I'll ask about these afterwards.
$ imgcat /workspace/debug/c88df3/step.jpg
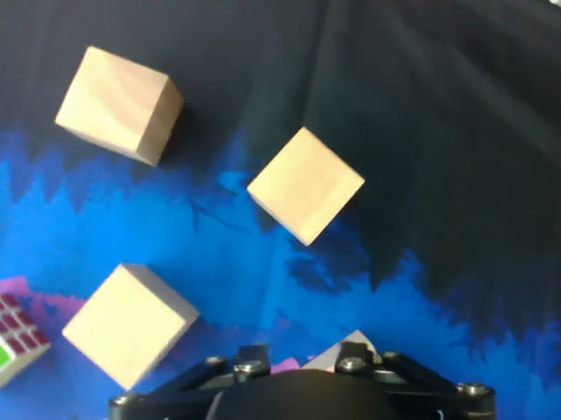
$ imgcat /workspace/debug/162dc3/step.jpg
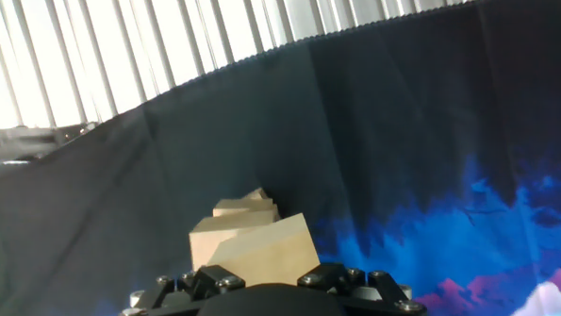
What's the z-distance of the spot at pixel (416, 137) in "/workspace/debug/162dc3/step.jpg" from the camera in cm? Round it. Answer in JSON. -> {"estimate_cm": 54}
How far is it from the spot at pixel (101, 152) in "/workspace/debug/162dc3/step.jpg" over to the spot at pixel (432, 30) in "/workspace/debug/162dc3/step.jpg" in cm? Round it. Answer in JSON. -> {"estimate_cm": 44}
